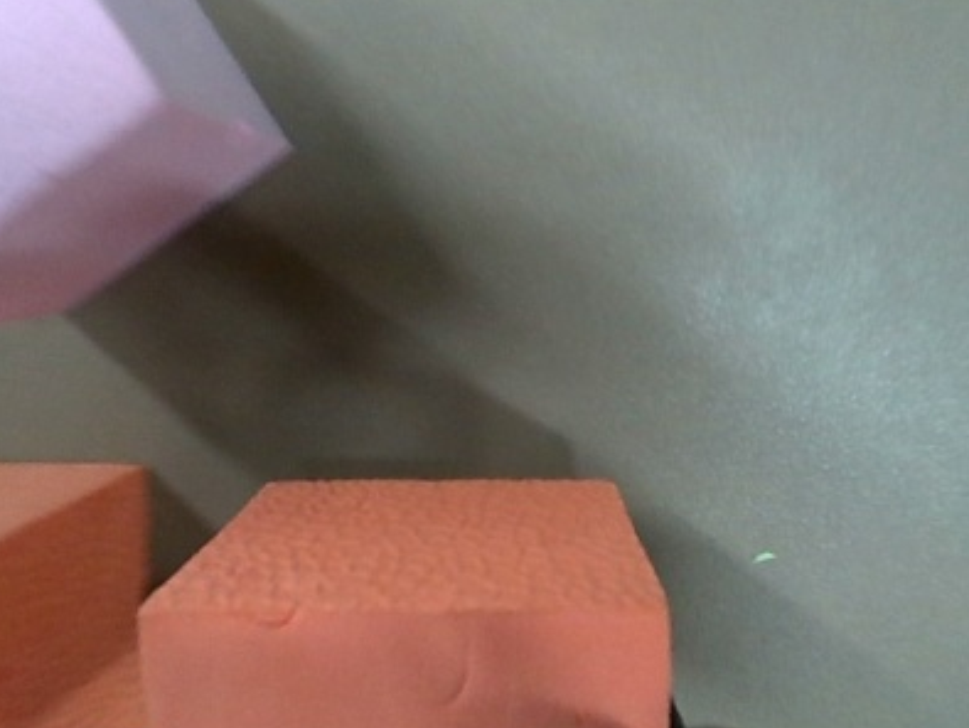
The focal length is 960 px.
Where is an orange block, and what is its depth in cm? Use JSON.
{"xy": [407, 677], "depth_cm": 10.9}
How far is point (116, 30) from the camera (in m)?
0.122
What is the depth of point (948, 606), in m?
0.180
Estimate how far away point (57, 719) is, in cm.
16.1
